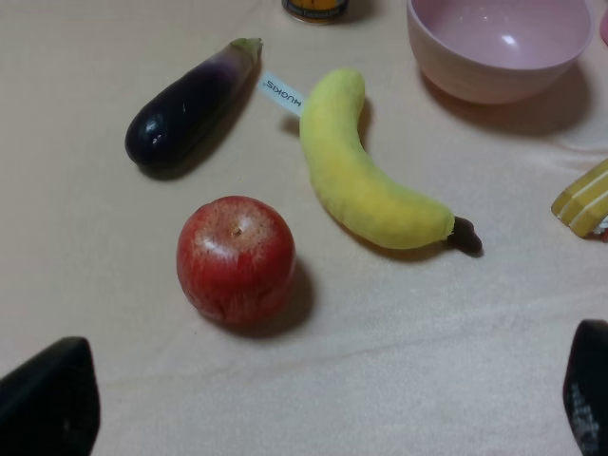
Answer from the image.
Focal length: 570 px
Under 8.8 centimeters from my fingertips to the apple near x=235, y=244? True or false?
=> false
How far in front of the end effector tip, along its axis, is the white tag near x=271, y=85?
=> 0.346 meters
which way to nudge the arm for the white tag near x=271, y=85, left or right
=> left
